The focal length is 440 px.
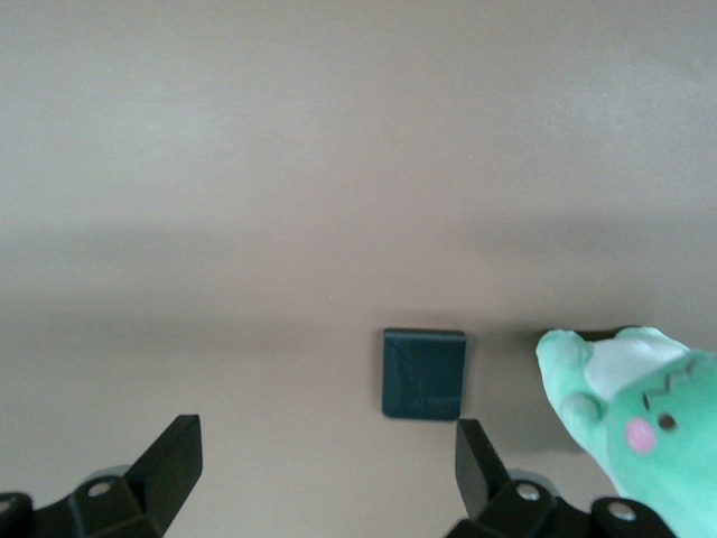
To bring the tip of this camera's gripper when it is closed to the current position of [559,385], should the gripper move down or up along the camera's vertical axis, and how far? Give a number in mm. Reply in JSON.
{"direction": "down", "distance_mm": 26}

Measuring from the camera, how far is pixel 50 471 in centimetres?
45.6

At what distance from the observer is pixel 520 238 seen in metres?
0.36

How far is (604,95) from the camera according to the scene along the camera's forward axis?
32.9 cm

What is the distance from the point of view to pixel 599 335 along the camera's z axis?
37.4 cm

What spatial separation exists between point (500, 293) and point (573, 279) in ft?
0.20

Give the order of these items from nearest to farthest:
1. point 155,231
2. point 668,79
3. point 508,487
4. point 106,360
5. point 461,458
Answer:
1. point 508,487
2. point 461,458
3. point 668,79
4. point 155,231
5. point 106,360

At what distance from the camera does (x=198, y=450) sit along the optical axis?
0.499 ft

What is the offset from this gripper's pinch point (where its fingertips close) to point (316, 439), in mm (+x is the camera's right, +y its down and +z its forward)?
(-33, 105, 258)

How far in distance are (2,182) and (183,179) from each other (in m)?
0.17

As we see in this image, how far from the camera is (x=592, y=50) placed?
0.32 meters

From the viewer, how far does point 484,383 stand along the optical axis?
394 mm

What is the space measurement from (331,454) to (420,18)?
391 mm

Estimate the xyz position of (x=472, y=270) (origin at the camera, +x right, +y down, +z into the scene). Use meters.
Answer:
(0.094, 0.000, 0.370)

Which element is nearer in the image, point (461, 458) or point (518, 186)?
point (461, 458)

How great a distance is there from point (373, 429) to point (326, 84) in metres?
0.31

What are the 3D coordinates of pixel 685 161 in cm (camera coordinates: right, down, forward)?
(25.3, -8.5, 33.5)

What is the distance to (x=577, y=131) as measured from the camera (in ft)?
1.10

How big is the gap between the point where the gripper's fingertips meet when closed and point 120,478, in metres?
0.07

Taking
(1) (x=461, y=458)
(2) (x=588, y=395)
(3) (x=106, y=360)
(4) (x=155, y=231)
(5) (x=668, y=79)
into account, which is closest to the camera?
(1) (x=461, y=458)

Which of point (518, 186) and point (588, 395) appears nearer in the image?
point (588, 395)

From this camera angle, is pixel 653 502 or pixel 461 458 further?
pixel 653 502

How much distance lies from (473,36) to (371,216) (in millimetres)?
158

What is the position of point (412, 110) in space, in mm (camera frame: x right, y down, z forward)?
(41, -127, 343)

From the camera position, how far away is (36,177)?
0.38 m

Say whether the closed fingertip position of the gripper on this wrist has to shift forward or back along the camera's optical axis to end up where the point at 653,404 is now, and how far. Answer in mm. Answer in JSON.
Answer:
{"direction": "forward", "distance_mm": 74}

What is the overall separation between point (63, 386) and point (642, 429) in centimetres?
49.4
